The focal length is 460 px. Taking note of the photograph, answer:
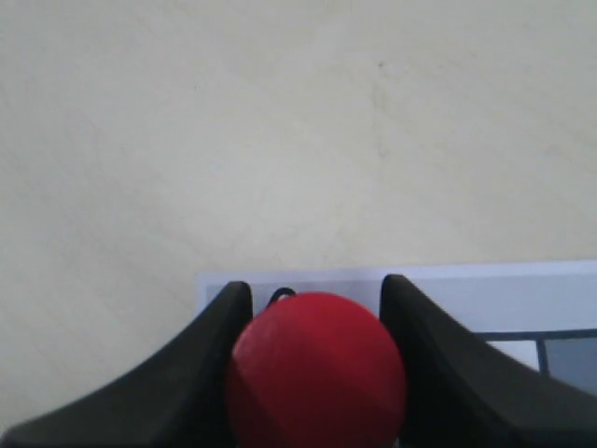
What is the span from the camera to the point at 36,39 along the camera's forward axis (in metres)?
0.198

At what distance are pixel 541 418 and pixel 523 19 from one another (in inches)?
6.08

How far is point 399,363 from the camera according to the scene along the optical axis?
87 millimetres

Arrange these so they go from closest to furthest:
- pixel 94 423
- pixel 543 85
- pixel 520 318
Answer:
1. pixel 94 423
2. pixel 520 318
3. pixel 543 85

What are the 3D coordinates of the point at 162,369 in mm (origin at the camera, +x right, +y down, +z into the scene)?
(-22, 27, 75)

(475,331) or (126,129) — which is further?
(126,129)

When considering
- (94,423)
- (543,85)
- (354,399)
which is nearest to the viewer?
(94,423)

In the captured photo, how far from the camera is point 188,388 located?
0.222 feet

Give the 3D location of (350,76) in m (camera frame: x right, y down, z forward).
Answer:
(0.019, -0.048, 0.170)

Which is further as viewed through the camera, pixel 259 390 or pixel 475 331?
pixel 475 331

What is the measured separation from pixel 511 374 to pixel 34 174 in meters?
0.175

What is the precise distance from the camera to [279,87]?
0.568 ft

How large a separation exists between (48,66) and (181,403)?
17.8 cm

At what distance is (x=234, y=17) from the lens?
0.610ft

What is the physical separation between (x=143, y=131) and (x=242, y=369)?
119 millimetres

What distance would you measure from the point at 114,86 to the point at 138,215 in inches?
2.23

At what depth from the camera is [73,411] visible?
6.2 cm

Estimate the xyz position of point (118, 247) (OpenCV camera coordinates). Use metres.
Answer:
(-0.063, 0.015, 0.163)

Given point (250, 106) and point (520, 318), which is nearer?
point (520, 318)

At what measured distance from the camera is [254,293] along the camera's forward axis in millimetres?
150

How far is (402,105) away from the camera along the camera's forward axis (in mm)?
164

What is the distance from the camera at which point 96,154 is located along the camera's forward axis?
0.577 feet

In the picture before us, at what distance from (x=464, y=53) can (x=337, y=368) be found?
0.130 m
